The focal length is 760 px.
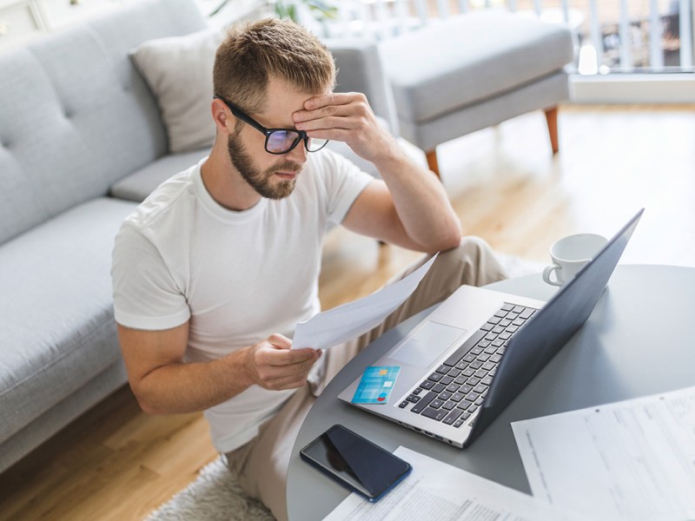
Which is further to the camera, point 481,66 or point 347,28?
point 347,28

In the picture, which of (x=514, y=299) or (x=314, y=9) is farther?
(x=314, y=9)

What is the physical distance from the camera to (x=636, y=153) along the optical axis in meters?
2.84

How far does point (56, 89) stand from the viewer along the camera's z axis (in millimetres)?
2373

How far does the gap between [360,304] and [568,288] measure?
27 cm

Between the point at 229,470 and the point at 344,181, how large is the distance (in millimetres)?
641

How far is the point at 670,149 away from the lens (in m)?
2.79

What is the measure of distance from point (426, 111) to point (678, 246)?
97cm

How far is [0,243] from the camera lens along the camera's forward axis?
2.19m

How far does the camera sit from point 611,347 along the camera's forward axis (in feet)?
3.38

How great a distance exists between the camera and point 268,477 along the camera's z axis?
1325mm

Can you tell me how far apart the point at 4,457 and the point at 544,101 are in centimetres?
219

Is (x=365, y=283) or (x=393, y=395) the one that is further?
(x=365, y=283)

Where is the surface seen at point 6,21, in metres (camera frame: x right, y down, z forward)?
(-1.28, -0.90, 2.84)

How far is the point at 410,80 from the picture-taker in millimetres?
2682

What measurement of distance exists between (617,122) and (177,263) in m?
2.41

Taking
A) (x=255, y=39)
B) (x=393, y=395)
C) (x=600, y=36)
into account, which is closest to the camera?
(x=393, y=395)

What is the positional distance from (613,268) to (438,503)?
0.44 metres

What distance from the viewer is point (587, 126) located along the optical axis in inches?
126

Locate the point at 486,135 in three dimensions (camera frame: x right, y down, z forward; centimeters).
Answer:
(62, -56, 340)

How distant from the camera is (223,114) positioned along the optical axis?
4.21ft

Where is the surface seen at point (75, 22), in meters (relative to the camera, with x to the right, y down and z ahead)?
(-1.12, -0.98, 3.11)

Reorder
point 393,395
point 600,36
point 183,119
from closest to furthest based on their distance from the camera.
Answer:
1. point 393,395
2. point 183,119
3. point 600,36
